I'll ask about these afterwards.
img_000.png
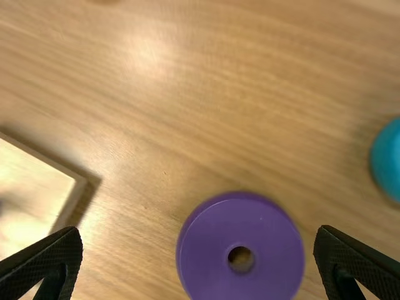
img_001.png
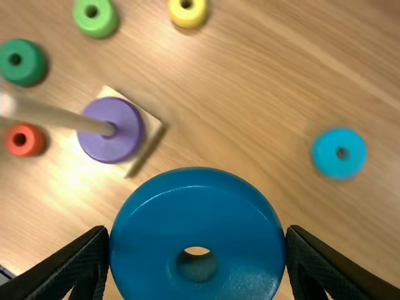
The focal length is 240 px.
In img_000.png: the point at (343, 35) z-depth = 0.167 metres
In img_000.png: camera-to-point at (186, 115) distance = 0.168 metres
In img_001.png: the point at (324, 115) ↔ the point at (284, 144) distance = 0.063 metres
